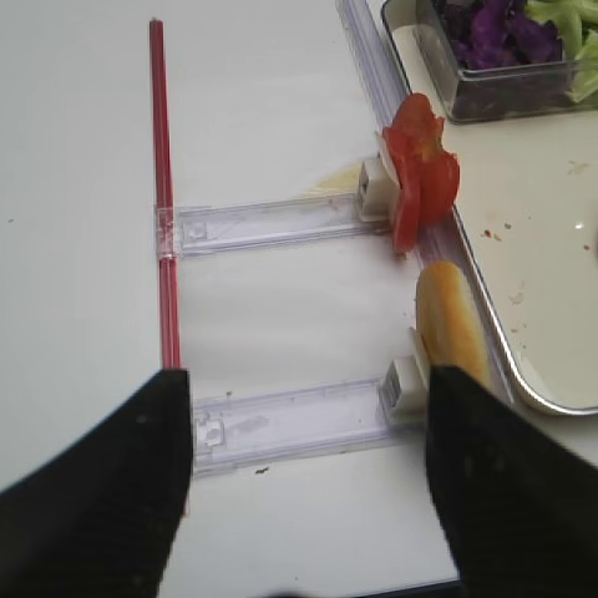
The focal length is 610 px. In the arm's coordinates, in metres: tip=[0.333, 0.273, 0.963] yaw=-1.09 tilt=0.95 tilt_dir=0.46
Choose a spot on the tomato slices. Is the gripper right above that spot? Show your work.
Tomato slices: at (420, 186)
Where the gripper would land: (291, 561)
Error right in the picture ≈ 0.066 m
Error up in the picture ≈ 0.174 m
Picture right, in the arm's axes = (cos(yaw), sin(yaw)) = (cos(-1.09), sin(-1.09)) = (0.462, -0.887)
Picture up, in the arm's axes = (-sin(yaw), cos(yaw)) = (0.887, 0.462)
Move = error right * picture right + error up * picture up = 0.066 * (0.462, -0.887) + 0.174 * (0.887, 0.462) = (0.185, 0.022) m
New position = tip + move = (0.333, 0.273) + (0.185, 0.022) = (0.518, 0.295) m
Distance to move = sqrt(0.185^2 + 0.022^2) = 0.186 m
Lined up (within 0.02 m)? 0.186 >= 0.02, so no
